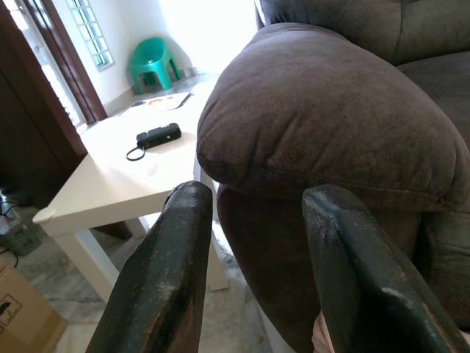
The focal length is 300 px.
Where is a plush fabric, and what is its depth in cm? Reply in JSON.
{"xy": [307, 110], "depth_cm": 24.9}
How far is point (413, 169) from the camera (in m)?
0.247
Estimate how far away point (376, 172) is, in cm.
24.7
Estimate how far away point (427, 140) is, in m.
0.248
